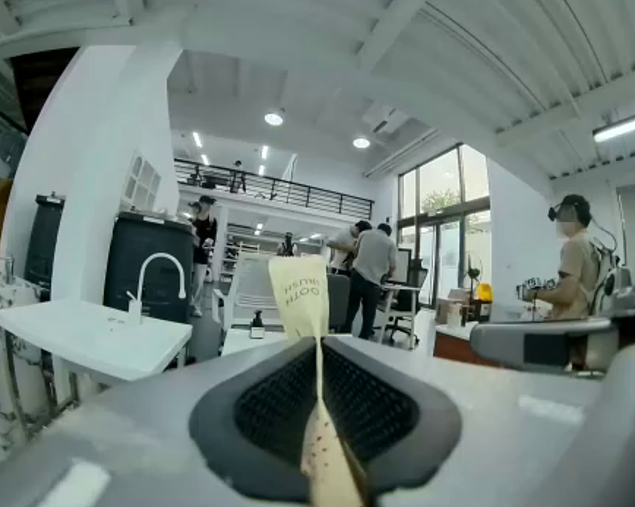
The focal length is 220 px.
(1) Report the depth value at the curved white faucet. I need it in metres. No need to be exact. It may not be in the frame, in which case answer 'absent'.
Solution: Approximately 0.8 metres
